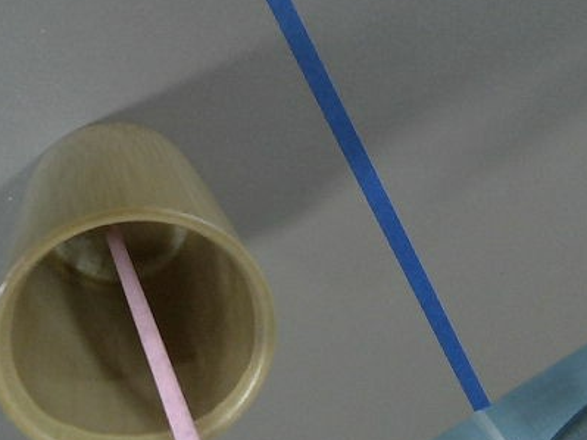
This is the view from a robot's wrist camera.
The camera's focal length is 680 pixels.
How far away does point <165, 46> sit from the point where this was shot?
Around 29.3 centimeters.
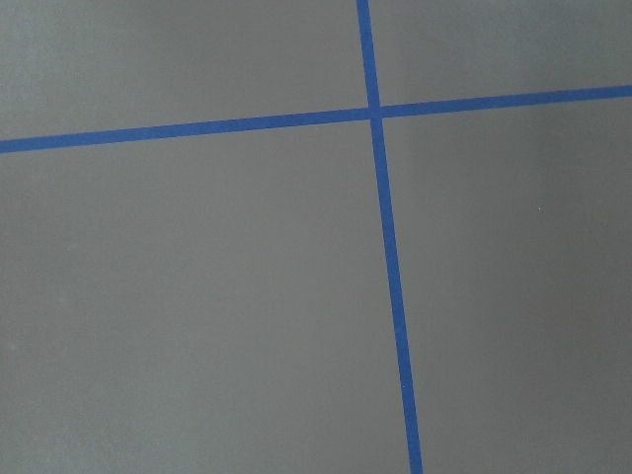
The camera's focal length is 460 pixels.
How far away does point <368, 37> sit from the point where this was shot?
Around 38.2 centimeters.
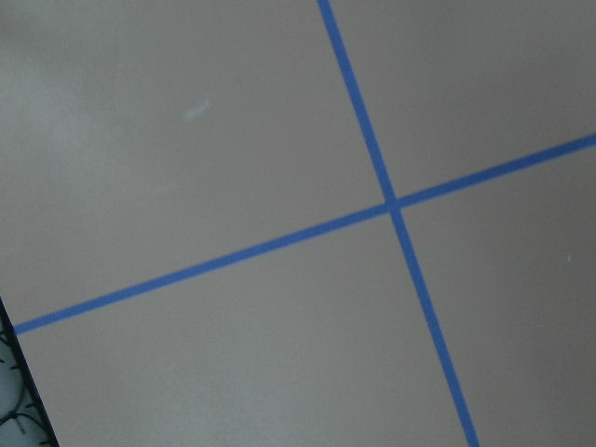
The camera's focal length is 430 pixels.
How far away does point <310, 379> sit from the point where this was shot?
Around 41.3 centimeters.
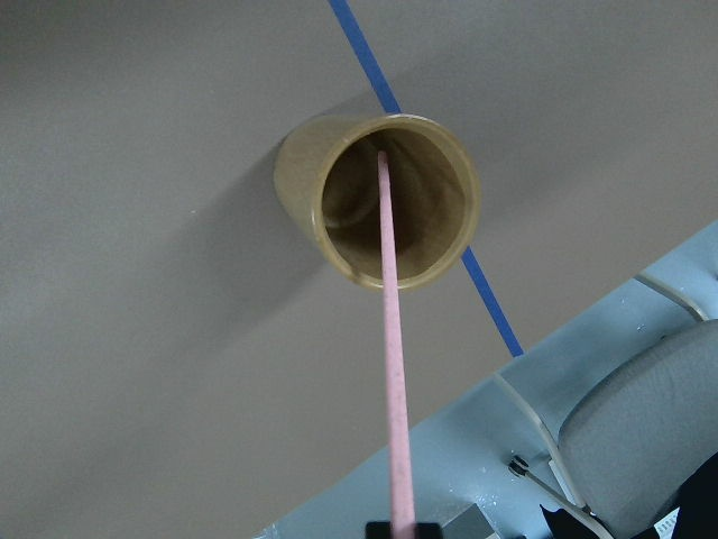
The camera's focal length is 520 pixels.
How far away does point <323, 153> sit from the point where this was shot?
Around 23.0 centimeters.
